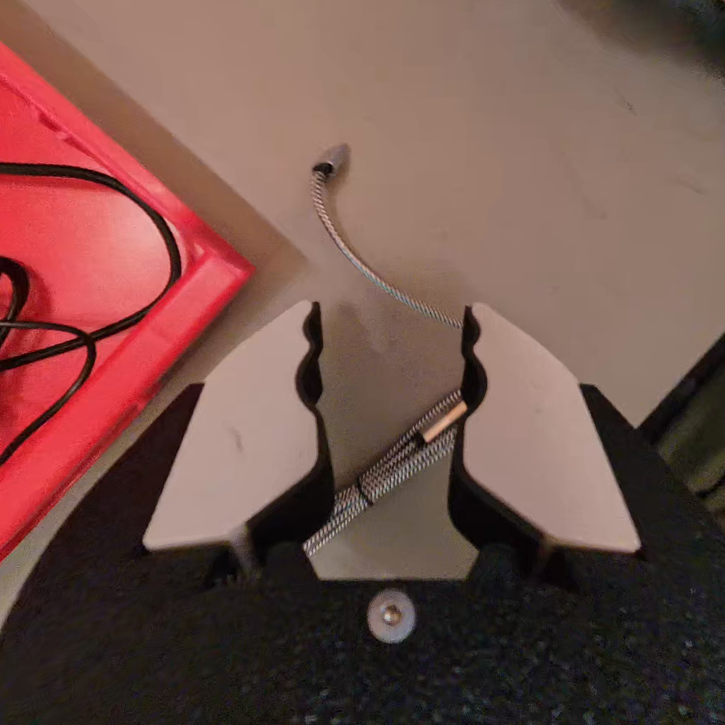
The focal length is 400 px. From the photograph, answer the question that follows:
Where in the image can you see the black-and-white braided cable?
[382, 477]

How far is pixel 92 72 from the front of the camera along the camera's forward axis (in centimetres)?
16.4

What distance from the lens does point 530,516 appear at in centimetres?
6.4

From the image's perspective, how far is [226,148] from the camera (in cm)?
17.7

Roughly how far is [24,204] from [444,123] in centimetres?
18.4

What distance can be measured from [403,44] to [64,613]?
22.4 cm

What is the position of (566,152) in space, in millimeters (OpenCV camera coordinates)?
(110, -113, 200)

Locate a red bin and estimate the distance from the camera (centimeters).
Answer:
[45, 275], 17.7 centimeters

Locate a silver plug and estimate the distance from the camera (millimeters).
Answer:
[333, 161], 172 millimeters

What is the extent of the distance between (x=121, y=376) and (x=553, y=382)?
13.8 centimetres

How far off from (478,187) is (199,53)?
0.137 meters

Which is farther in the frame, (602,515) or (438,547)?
(438,547)

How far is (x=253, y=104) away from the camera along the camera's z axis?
0.573 feet

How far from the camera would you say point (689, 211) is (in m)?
0.220

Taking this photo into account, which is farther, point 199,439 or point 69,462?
point 69,462

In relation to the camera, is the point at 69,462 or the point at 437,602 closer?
the point at 437,602

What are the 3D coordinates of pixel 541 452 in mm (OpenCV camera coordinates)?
(34, 16, 74)

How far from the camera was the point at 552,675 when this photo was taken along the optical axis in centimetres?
4.5

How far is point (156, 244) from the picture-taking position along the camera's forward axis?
0.182m

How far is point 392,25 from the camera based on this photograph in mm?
174
